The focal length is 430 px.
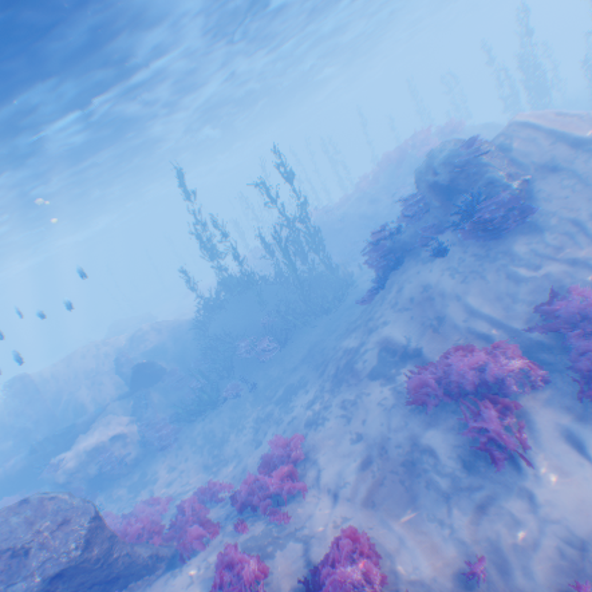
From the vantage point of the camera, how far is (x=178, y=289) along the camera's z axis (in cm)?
5948

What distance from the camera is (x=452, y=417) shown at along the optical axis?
8.86 metres

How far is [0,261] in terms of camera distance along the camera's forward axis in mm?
43837

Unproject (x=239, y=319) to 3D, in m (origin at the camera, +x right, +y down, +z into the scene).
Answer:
(-2.92, 1.34, 21.45)

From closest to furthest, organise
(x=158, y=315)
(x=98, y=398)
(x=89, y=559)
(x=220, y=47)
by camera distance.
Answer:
1. (x=89, y=559)
2. (x=98, y=398)
3. (x=220, y=47)
4. (x=158, y=315)

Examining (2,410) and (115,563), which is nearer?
(115,563)

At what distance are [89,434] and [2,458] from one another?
9043mm

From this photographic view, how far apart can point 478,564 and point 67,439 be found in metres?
19.4

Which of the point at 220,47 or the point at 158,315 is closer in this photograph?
the point at 220,47

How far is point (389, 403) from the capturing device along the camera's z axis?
33.7ft

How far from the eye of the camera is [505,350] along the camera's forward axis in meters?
9.39

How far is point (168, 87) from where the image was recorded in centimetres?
2292

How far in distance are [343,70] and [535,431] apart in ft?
162

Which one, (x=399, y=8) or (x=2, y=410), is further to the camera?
(x=399, y=8)

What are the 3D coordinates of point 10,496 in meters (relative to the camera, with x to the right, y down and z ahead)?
(-13.41, 9.43, 18.24)

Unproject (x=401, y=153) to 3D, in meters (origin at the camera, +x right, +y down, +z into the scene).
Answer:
(6.08, -8.12, 26.97)

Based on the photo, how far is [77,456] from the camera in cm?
1734

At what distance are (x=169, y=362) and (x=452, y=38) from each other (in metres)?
85.8

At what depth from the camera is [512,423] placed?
27.1 ft

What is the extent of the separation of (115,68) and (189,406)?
14.1m

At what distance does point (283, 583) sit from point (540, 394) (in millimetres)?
6079

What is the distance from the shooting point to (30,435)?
21.3 meters

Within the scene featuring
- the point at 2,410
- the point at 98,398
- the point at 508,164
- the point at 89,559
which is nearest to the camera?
the point at 89,559
